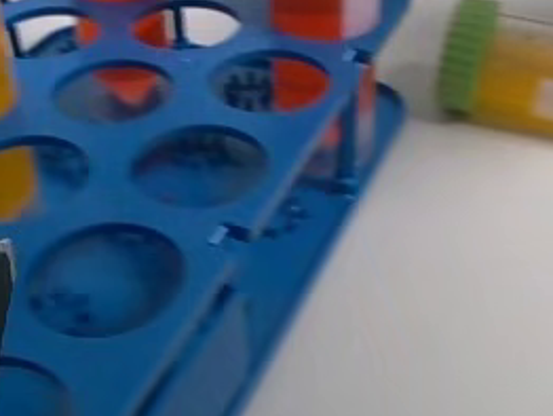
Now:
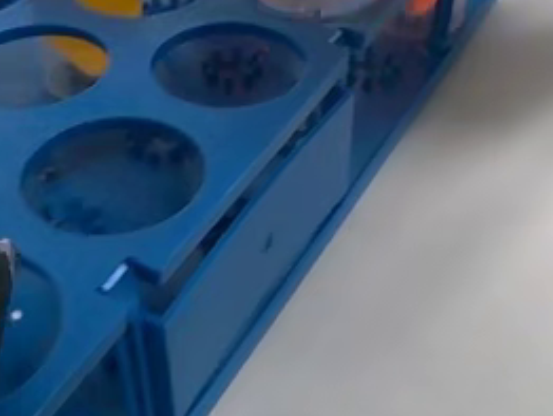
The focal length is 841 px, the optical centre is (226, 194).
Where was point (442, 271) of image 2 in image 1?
out of view
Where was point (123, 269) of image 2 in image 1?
out of view
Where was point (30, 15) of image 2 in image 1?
out of view
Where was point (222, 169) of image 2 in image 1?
out of view
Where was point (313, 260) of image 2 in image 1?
out of view
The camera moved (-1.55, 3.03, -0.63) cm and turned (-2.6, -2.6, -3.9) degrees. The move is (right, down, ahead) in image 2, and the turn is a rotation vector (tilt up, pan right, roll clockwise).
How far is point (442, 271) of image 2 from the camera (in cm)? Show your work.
Same point in image 1: out of view, so can't triangulate
Depth: about 17.2 cm
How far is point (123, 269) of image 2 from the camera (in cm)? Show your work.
Same point in image 1: out of view, so can't triangulate
Depth: about 11.6 cm
